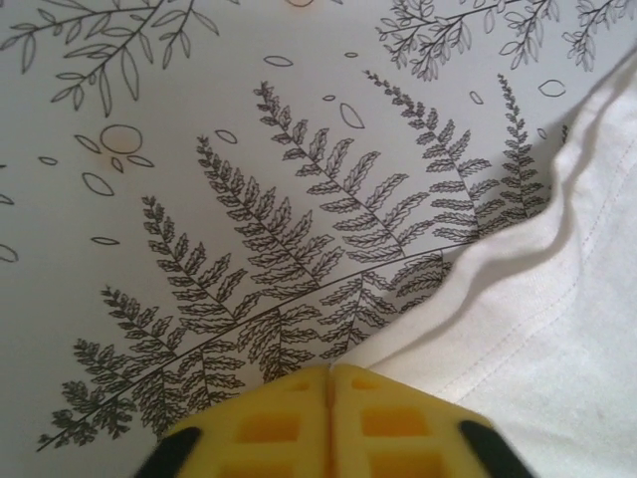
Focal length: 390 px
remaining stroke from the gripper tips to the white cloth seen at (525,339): 20mm
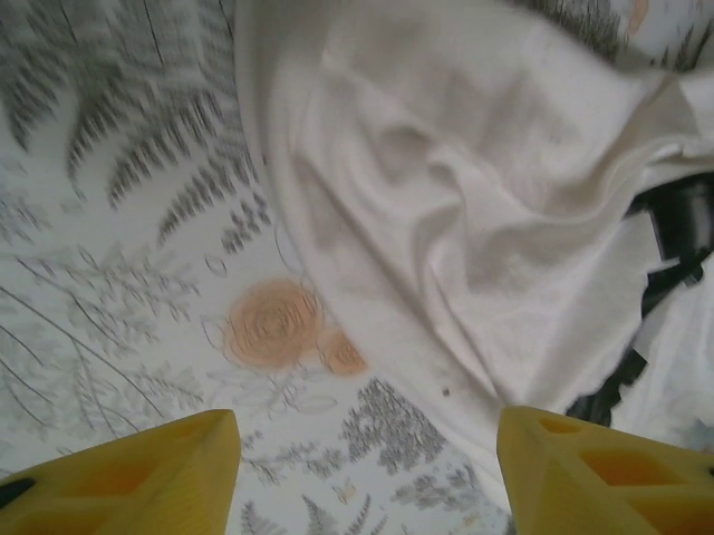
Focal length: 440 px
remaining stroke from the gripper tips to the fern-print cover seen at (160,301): 60mm
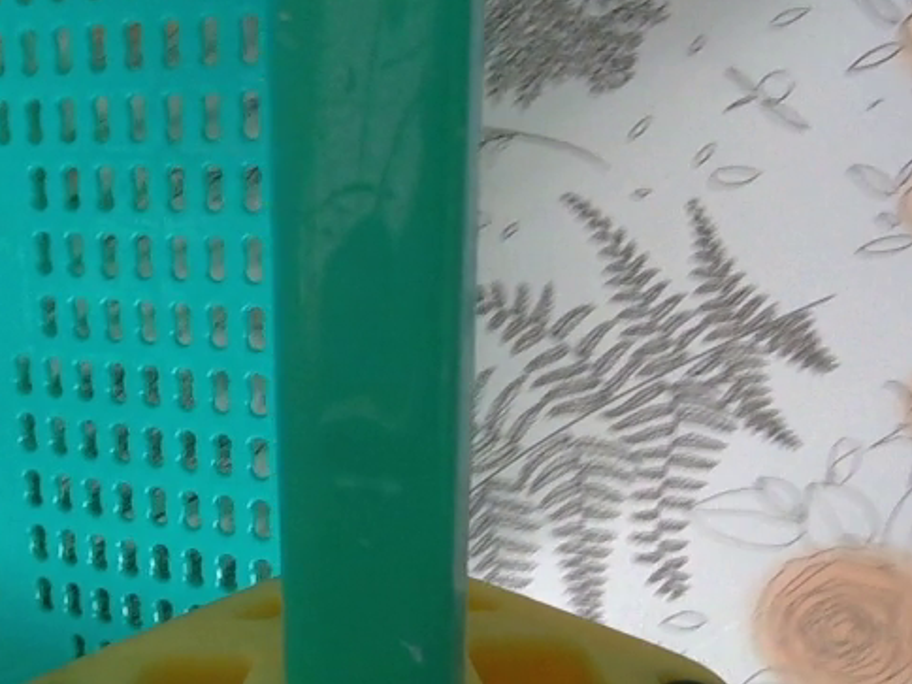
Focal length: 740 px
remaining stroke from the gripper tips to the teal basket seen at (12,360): 92mm
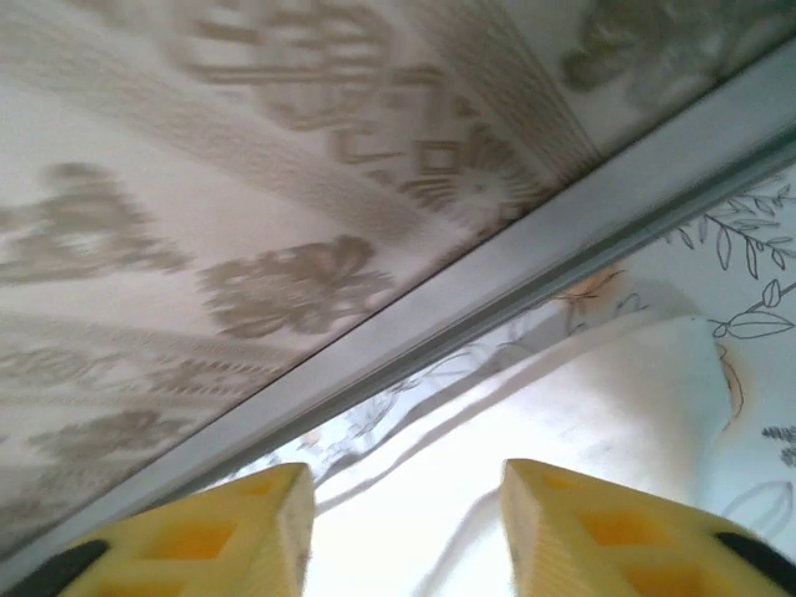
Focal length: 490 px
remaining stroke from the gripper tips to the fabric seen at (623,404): 31mm
